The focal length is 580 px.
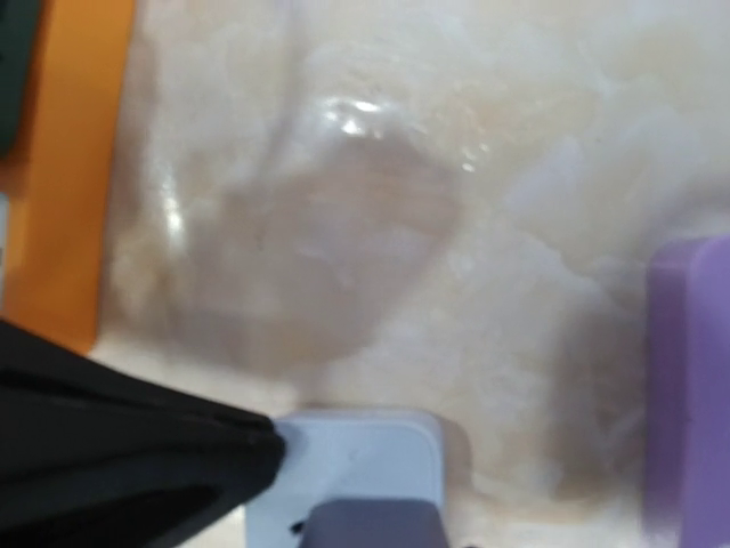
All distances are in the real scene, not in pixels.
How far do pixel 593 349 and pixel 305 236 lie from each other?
0.255ft

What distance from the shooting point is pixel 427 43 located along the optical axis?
14.3cm

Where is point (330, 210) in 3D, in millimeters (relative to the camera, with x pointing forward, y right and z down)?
(149, -7, -16)

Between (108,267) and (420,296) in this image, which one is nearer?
(420,296)

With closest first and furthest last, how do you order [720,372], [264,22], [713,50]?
[720,372]
[713,50]
[264,22]

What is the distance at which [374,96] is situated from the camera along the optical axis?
0.479 ft

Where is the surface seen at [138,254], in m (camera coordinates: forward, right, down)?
(0.162, -0.064, -0.006)

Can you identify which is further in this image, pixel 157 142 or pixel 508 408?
pixel 157 142

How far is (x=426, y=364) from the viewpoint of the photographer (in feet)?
0.470

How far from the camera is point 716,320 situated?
99 mm

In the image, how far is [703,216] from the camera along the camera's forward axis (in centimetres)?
12.7

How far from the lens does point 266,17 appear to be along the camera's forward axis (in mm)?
153

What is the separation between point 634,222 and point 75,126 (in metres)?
0.147

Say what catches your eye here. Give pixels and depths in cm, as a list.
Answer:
- strip (354,457): 11.6 cm

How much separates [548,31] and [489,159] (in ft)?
0.119

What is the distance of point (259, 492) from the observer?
0.115m

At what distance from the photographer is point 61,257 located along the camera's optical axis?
0.148m

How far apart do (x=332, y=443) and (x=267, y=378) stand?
42 mm
